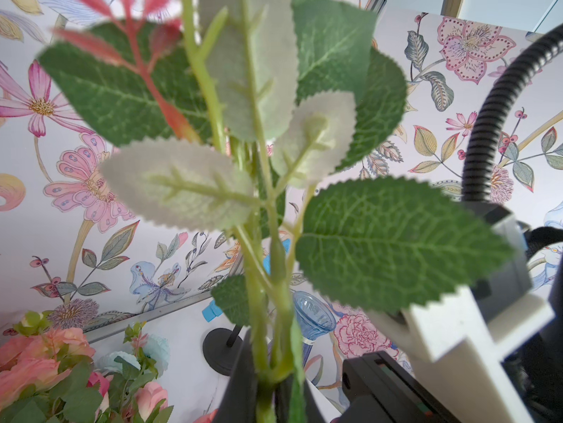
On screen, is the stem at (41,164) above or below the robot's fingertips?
Above
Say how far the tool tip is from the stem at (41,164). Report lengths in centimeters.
Approximately 34.5 cm
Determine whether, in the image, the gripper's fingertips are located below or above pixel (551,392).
Above
